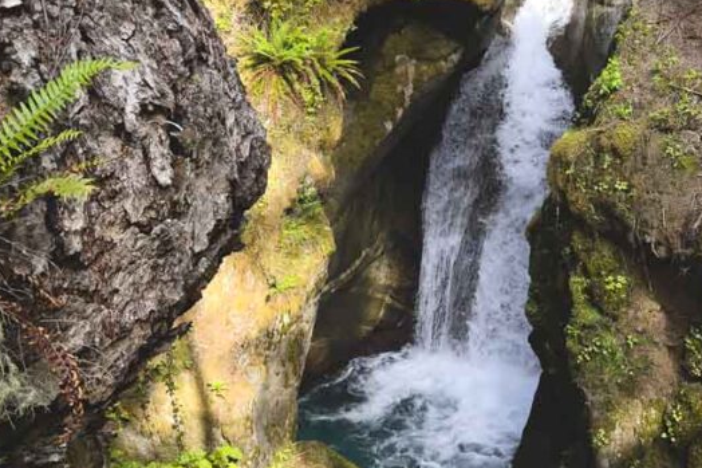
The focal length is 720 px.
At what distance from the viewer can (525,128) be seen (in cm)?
1006

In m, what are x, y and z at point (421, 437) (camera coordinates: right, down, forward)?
(0.97, 2.65, 9.61)

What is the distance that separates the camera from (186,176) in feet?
9.54

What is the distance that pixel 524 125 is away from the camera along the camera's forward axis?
10.1 meters

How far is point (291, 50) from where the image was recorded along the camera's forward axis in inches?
245

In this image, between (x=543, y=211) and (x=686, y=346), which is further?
(x=543, y=211)

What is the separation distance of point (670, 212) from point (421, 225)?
5.02 meters

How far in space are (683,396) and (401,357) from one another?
18.4ft

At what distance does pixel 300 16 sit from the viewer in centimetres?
651

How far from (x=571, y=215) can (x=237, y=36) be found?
131 inches

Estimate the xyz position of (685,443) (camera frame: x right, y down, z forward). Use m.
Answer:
(2.60, 1.63, 5.35)

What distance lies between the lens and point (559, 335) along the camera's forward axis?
665 centimetres

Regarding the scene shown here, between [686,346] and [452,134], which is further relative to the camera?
[452,134]

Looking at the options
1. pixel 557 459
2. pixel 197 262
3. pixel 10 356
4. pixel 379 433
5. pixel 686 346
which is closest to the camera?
pixel 10 356

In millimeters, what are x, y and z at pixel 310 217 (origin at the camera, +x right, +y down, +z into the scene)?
(-340, -158, 6675)

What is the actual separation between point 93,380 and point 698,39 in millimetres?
6190

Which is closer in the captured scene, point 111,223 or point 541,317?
point 111,223

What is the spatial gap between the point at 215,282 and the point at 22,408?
3.39 metres

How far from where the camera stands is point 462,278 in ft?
33.6

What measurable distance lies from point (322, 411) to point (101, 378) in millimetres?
7512

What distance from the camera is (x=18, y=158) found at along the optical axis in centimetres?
226

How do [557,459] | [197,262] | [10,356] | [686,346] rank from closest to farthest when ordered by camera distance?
[10,356] < [197,262] < [686,346] < [557,459]

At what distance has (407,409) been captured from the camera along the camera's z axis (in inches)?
392
